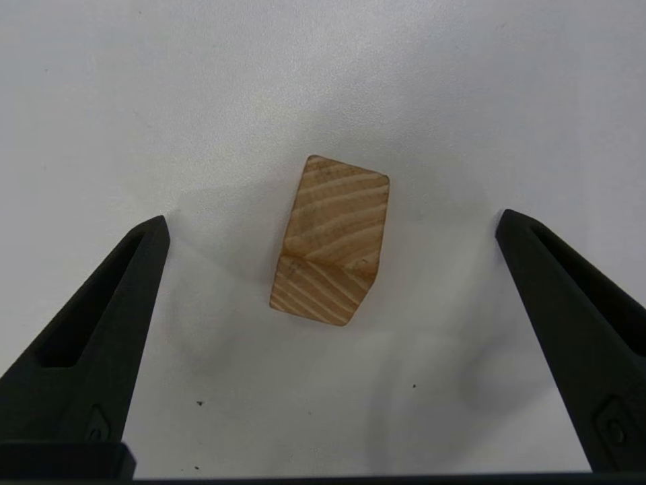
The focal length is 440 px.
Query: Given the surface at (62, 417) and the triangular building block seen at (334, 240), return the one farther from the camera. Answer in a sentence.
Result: In this photo, of the surface at (62, 417) and the triangular building block seen at (334, 240), the more distant one is the triangular building block seen at (334, 240).
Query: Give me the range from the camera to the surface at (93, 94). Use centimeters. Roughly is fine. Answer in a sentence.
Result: The z-distance from the camera to the surface at (93, 94) is 12 cm.
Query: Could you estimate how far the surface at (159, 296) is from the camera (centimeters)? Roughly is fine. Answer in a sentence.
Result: In camera coordinates, the surface at (159, 296) has a depth of 13 cm.
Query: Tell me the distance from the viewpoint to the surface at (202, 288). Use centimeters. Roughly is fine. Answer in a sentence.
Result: The surface at (202, 288) appears at a camera distance of 13 cm.
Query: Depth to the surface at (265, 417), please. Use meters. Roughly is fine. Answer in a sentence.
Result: Relative to the camera, the surface at (265, 417) sits at a depth of 0.14 m.
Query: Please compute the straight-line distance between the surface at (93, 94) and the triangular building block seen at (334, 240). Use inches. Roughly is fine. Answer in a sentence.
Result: In the real scene, the surface at (93, 94) and the triangular building block seen at (334, 240) are separated by 3 in, point to point.
